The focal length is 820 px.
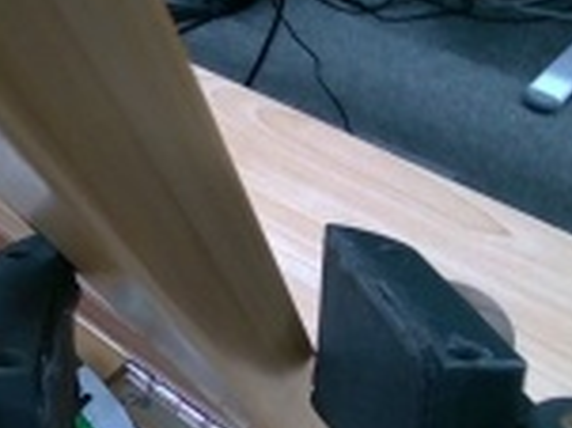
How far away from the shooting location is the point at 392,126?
5.216 ft

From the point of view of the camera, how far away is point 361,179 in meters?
0.413

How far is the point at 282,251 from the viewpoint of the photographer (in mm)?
368

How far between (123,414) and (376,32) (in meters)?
1.697

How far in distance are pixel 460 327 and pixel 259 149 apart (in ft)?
1.130

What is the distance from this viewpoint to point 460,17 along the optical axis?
1.915m

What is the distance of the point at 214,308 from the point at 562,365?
28.4 centimetres

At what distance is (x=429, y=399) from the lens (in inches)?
2.95

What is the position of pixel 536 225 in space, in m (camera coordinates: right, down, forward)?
(0.112, 0.006, 0.405)

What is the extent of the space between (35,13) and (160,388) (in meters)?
0.176

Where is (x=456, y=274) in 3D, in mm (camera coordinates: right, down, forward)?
(71, 26, 374)

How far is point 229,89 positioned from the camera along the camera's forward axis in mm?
457

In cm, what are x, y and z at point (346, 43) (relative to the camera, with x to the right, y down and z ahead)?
(11.7, -35.7, 179.0)

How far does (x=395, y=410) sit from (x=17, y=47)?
4.9 centimetres

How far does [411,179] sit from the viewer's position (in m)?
0.417

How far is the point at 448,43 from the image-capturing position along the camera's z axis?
182.9cm

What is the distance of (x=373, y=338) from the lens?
8.7cm
